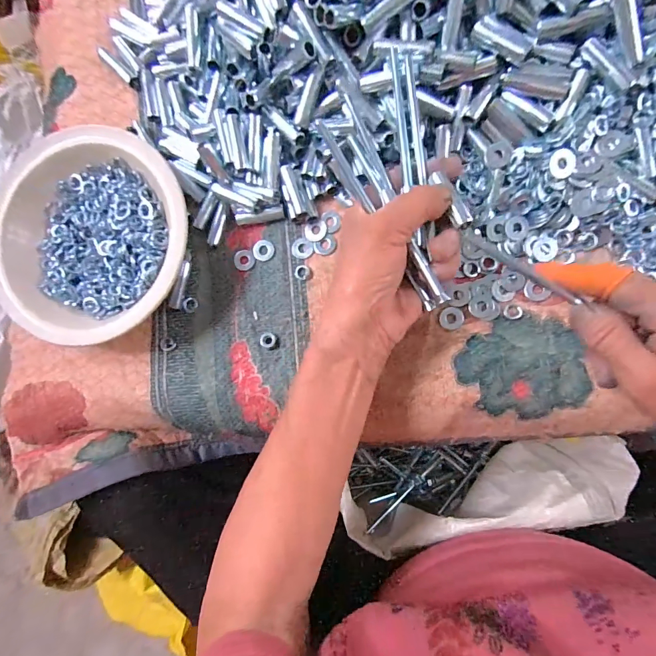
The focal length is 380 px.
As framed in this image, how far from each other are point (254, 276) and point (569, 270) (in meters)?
0.23

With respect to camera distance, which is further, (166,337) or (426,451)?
(426,451)

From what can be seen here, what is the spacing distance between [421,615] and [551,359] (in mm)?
203

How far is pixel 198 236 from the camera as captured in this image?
34.1 centimetres

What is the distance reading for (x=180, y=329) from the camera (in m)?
0.34

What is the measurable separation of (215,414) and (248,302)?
101 mm

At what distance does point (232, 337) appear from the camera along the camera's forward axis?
1.092 ft

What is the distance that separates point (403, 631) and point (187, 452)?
24.3 cm

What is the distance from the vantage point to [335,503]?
0.28m

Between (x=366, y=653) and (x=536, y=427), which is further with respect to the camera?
(x=536, y=427)

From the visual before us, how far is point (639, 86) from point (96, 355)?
45.9 cm

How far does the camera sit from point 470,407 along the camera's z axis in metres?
0.30

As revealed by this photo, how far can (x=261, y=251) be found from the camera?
34.6 cm

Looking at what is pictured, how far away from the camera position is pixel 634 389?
214mm

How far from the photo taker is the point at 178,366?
326 millimetres

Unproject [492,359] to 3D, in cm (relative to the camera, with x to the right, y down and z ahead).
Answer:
(12.6, 2.7, 29.5)

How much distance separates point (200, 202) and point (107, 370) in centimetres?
16.5

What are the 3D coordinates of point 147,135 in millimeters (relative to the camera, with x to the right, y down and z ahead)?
(-163, -170, 368)

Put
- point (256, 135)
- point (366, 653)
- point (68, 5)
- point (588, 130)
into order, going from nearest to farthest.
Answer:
1. point (366, 653)
2. point (588, 130)
3. point (256, 135)
4. point (68, 5)

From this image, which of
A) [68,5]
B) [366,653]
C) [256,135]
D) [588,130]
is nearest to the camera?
[366,653]

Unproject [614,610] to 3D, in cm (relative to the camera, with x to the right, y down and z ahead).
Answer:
(17.0, 16.8, 21.2)

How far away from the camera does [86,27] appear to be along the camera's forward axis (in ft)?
1.26

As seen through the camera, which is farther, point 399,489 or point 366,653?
point 399,489
